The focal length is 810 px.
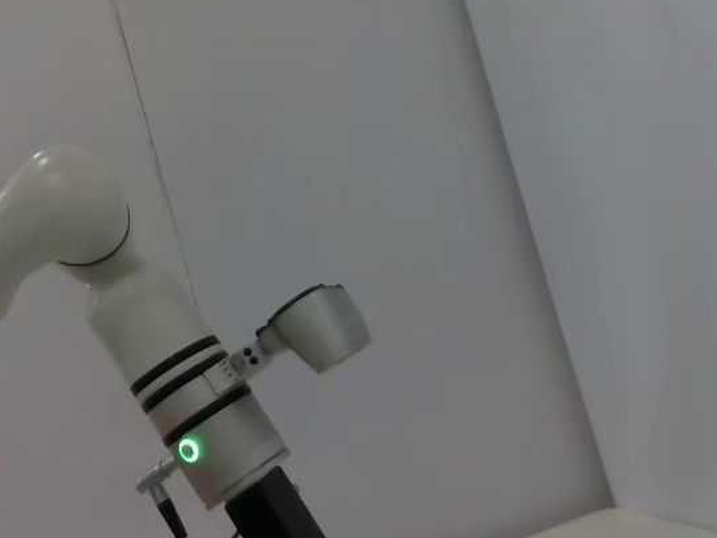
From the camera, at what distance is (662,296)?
725 mm

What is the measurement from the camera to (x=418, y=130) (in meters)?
0.895

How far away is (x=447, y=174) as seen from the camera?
89.7 centimetres

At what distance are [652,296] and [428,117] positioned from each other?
31.4 centimetres

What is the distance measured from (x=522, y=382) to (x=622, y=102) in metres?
0.327

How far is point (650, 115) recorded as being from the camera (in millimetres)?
695

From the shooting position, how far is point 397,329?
87.5 centimetres

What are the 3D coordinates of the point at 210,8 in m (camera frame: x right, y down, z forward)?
(-0.156, -0.275, 0.857)

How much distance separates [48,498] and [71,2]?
49.7 cm

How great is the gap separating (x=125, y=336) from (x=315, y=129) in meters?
0.451

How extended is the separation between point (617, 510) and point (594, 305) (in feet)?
0.725

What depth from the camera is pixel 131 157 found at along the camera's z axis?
0.833 m

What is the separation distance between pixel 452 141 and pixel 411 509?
0.403 metres

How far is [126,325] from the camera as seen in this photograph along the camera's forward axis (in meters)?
0.474

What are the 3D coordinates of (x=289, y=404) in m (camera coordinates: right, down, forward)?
(-0.072, 0.143, 0.850)

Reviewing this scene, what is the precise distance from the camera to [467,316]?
889 mm

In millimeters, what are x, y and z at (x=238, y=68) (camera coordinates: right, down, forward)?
(-127, -212, 860)

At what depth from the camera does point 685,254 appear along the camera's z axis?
2.259 feet
